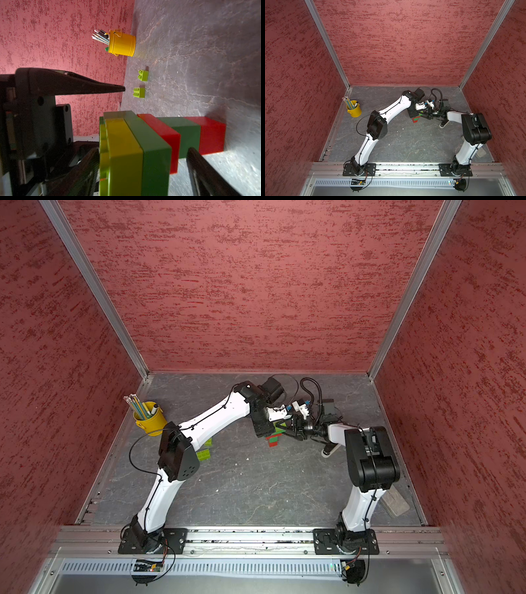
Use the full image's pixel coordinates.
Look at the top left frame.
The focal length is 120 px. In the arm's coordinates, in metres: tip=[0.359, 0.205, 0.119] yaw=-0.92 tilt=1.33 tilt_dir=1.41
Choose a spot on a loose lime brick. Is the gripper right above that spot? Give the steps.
Loose lime brick: pixel (143, 75)
Where the gripper would land: (232, 150)
Gap right in the image ≈ -0.215 m
Gap up in the image ≈ 0.174 m
Image right, in the arm's axes = (cos(yaw), sin(yaw)) = (cos(-0.92), sin(-0.92)) = (0.606, -0.796)
Image up, in the arm's axes = (-sin(yaw), cos(yaw)) = (0.796, 0.606)
Move = gap right · image right + gap up · image up = -0.215 · (0.606, -0.796) + 0.174 · (0.796, 0.606) = (0.008, 0.277) m
Goal = tip + move = (0.359, 0.205) + (0.008, 0.277) = (0.367, 0.482) m
Length of the move = √(0.008² + 0.277²) = 0.277 m
Lined up (within 0.02 m)? 0.277 ≥ 0.02, so no
